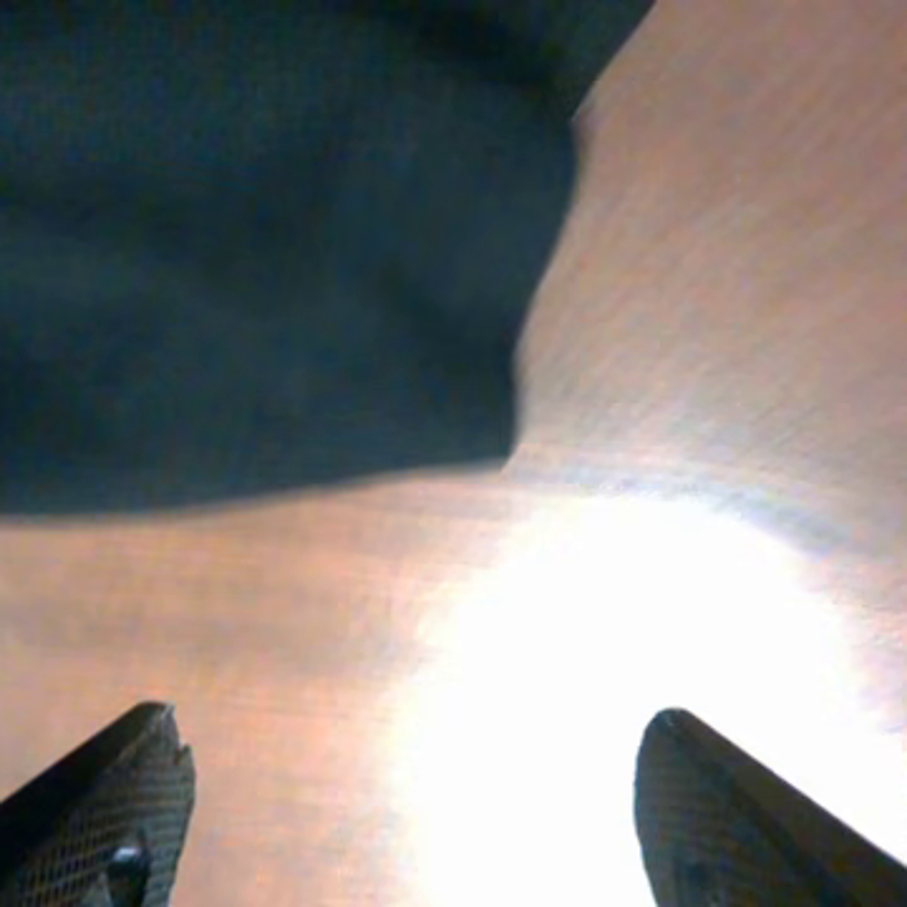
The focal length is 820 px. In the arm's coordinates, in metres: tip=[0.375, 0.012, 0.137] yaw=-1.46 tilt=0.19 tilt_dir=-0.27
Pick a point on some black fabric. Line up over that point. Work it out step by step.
Black fabric: at (69, 255)
Spot straight below the gripper: (377, 447)
Error right in the picture: about -0.081 m
Error up in the picture: about 0.053 m
Picture right, in the arm's axes = (cos(yaw), sin(yaw)) = (cos(-1.46), sin(-1.46)) = (0.111, -0.994)
Picture up, in the arm's axes = (-sin(yaw), cos(yaw)) = (0.994, 0.111)
Move = error right * picture right + error up * picture up = -0.081 * (0.111, -0.994) + 0.053 * (0.994, 0.111) = (0.044, 0.086) m
Target = tip + move = (0.375, 0.012) + (0.044, 0.086) = (0.419, 0.098) m
Distance to move = sqrt(0.044^2 + 0.086^2) = 0.097 m
Lined up before the move (within 0.02 m)? 0.097 >= 0.02, so no
